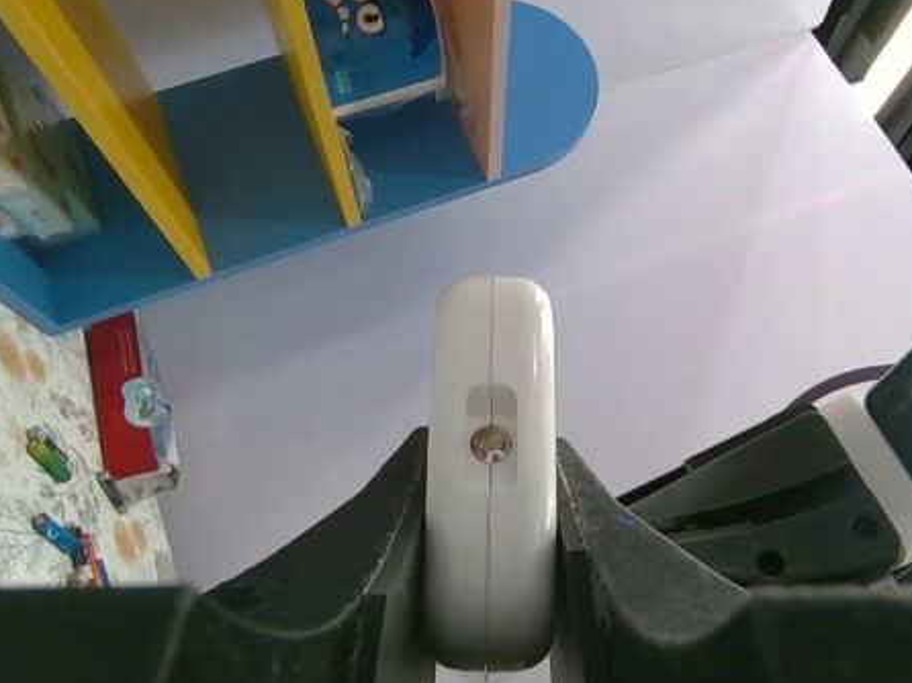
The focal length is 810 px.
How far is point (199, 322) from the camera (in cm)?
90.3
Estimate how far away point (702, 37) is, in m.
1.027
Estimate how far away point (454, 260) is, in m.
0.936
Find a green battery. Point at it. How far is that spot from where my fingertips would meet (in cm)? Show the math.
Where the fingertips would meet: at (493, 454), depth ≈ 14.9 cm
Green battery: at (41, 450), depth ≈ 56.0 cm
Ahead = object depth − fingertip depth = 56.0 − 14.9 = 41.1 cm
Right of the fingertips ≈ -32.2 cm
Down from the fingertips ≈ 4.8 cm
Total distance = √(ahead² + right² + down²) = √(41.1² + (-32.2)² + 4.8²) = 52.4 cm
